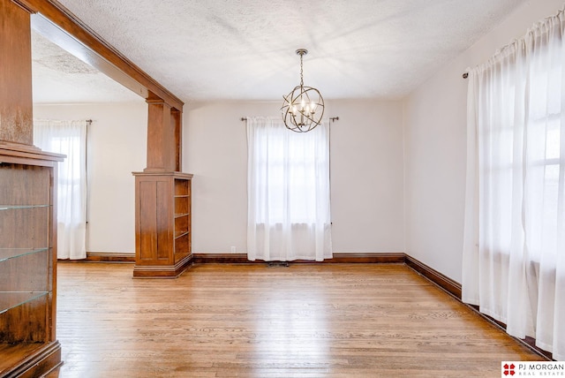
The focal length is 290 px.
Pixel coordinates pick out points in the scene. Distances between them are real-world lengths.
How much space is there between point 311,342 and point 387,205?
3.26 metres

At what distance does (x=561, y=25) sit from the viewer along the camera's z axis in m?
2.09

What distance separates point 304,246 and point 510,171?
3212 mm

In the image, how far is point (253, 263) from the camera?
516cm

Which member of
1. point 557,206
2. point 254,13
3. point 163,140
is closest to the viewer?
point 557,206

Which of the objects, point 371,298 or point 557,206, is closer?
point 557,206

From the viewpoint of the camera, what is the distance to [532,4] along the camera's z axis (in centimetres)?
242

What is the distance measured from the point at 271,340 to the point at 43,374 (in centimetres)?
168

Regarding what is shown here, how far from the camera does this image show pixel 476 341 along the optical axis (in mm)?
2506

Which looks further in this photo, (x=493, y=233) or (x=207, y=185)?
(x=207, y=185)

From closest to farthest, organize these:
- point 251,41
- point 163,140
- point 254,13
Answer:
point 254,13
point 251,41
point 163,140

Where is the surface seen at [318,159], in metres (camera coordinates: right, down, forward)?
(0.61, -0.51, 5.03)

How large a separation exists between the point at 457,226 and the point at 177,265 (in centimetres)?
389

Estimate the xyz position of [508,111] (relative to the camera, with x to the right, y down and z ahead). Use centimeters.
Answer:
(203, -69, 262)

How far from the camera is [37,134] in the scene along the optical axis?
5.22 m

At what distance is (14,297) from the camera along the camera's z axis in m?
2.05

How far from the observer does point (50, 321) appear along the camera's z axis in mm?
2195

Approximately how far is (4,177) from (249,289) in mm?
2741

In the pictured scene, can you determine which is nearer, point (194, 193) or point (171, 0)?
point (171, 0)

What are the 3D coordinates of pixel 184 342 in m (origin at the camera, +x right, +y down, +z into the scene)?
(-0.84, 1.32, 2.54)

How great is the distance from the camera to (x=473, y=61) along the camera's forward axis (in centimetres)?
320

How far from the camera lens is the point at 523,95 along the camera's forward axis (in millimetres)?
2436

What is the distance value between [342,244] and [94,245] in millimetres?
4469
